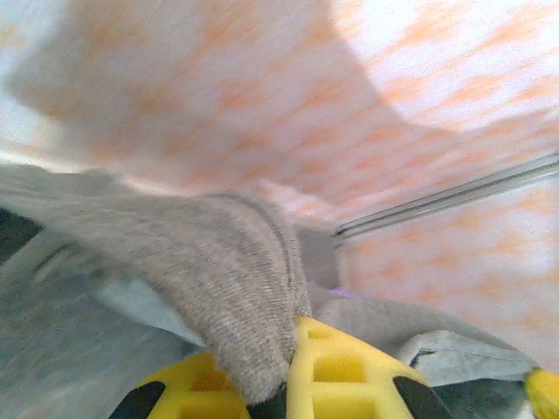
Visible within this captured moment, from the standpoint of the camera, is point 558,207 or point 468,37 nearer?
point 468,37

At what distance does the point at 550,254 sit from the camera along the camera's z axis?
62.8 centimetres

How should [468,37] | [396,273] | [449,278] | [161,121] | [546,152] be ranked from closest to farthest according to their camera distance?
1. [468,37]
2. [161,121]
3. [546,152]
4. [449,278]
5. [396,273]

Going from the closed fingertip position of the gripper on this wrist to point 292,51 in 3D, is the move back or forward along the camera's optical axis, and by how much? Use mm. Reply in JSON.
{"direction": "forward", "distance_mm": 237}

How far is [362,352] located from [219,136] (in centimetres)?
40.9

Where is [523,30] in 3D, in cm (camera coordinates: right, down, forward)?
(24.7, -17.9, 33.9)

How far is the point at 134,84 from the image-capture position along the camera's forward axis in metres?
0.343

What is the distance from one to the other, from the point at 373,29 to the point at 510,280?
1.939ft

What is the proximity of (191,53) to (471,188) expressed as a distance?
63.9 cm

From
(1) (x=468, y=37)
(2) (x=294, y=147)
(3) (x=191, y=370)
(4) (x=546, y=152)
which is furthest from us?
(4) (x=546, y=152)

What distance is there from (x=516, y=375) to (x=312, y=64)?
341 mm

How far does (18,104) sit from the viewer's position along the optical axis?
348 millimetres

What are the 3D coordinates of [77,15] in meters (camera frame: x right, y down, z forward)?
(-0.156, -0.154, 0.268)

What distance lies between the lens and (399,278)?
81.6 cm

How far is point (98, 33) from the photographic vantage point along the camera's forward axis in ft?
0.936

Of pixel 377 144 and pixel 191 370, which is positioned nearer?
pixel 191 370

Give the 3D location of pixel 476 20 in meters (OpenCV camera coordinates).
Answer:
(0.189, -0.179, 0.320)

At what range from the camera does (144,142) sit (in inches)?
17.32

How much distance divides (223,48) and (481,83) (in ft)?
1.021

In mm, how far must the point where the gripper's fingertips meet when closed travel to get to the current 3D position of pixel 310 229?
706

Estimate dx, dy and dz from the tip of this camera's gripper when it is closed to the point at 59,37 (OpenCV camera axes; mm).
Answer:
(-181, -179, 191)

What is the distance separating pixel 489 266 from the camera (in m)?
0.692

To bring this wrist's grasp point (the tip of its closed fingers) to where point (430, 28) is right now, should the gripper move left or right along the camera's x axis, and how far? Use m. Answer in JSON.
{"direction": "right", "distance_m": 0.146}

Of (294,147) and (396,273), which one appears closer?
(294,147)

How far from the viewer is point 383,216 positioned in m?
0.849

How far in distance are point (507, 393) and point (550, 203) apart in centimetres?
49.4

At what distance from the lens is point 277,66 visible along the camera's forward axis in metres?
0.346
